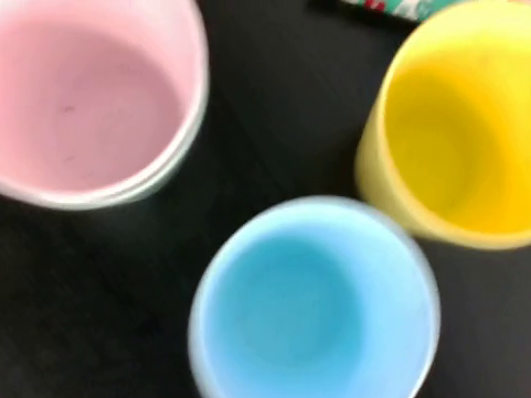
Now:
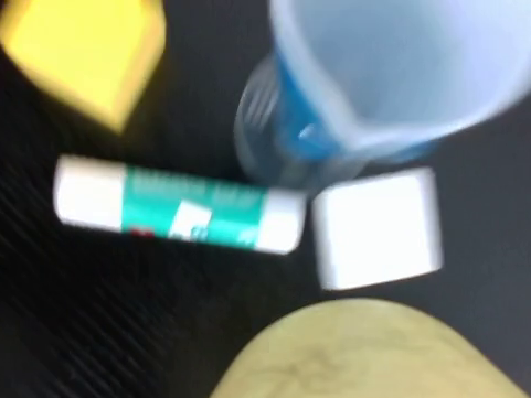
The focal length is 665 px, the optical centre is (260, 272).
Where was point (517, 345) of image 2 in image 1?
out of view
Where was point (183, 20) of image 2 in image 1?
out of view
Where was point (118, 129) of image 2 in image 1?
out of view
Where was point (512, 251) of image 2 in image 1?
out of view
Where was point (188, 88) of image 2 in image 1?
out of view
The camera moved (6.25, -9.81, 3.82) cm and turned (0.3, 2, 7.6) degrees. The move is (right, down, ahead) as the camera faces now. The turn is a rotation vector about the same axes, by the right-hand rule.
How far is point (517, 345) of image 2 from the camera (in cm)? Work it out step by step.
In image 1: out of view, so can't triangulate
Depth ≈ 28.1 cm
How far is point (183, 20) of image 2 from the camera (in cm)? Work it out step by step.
In image 1: out of view, so can't triangulate
Depth ≈ 25.6 cm
